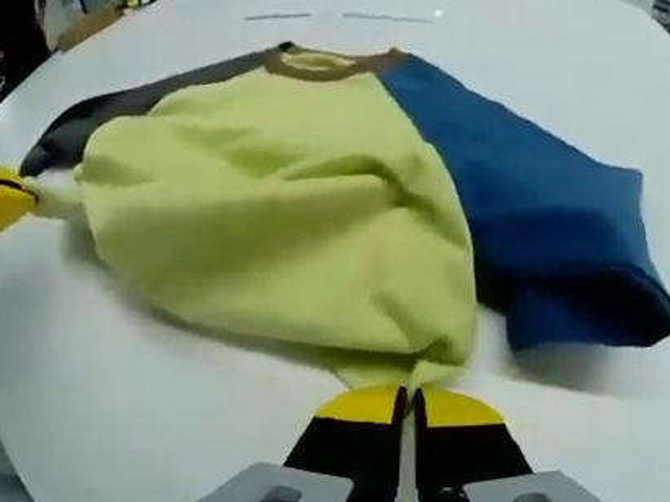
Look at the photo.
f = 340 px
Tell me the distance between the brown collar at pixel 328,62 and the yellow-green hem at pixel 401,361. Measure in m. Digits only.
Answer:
0.254
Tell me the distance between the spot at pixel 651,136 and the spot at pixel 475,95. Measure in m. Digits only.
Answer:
0.151
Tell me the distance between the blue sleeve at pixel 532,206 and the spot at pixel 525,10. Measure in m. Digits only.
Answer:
0.414
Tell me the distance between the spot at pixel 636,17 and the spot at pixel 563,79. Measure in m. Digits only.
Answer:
0.504
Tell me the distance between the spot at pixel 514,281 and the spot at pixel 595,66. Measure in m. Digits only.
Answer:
0.295
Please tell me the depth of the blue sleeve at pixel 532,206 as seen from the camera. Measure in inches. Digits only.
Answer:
5.1
